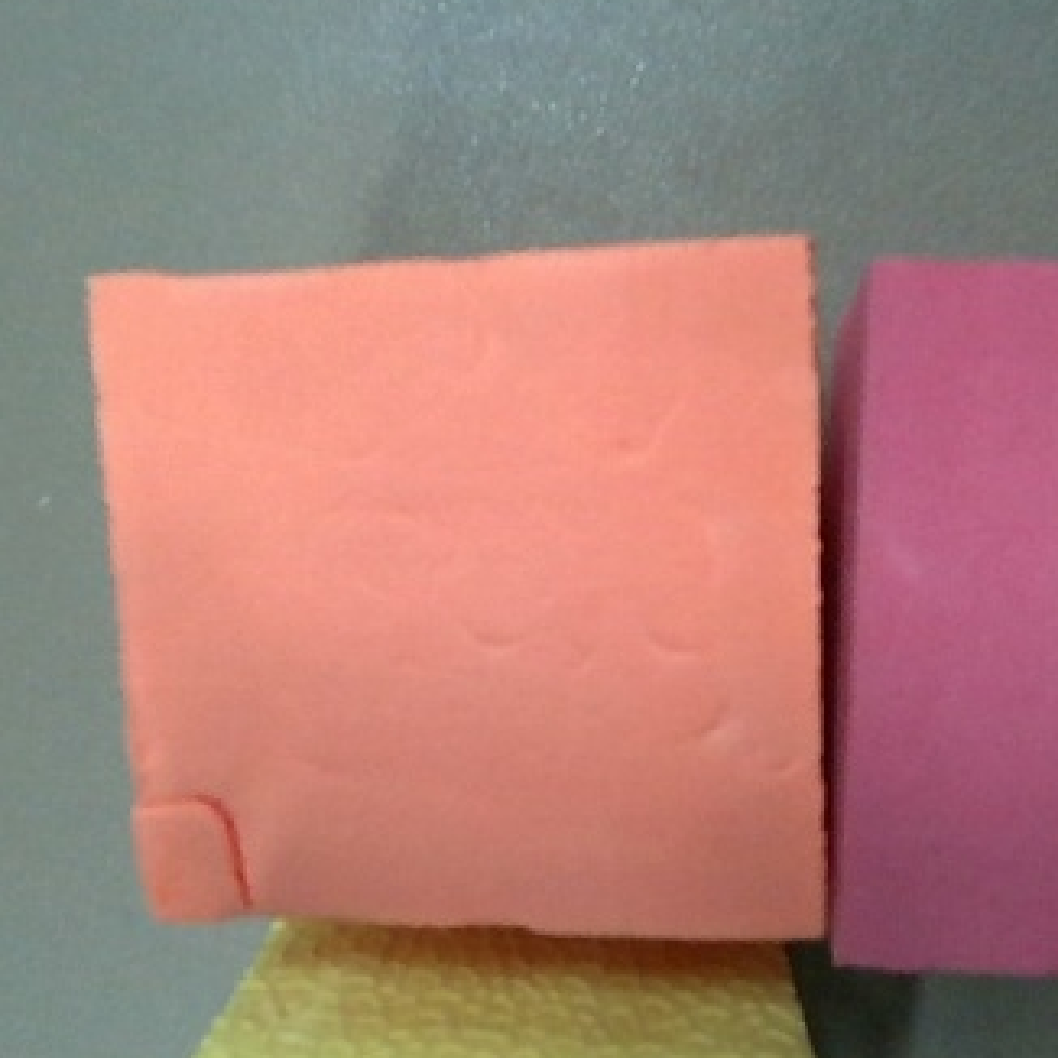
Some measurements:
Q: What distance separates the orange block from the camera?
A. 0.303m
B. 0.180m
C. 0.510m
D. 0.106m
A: D.
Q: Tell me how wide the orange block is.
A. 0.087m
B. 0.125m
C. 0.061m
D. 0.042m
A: C.
